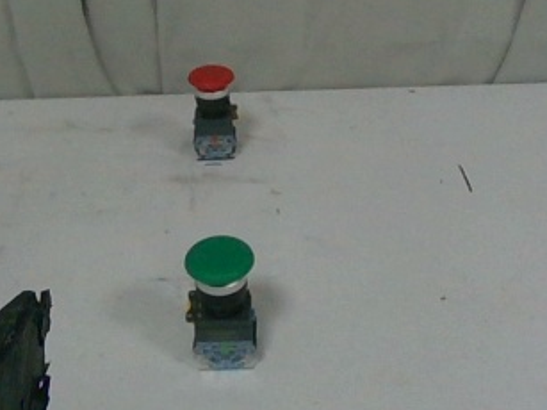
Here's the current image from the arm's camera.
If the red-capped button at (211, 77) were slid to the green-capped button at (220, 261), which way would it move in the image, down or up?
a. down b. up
a
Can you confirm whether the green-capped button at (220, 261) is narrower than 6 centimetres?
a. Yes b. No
a
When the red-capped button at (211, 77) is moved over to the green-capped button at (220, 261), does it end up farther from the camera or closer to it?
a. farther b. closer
b
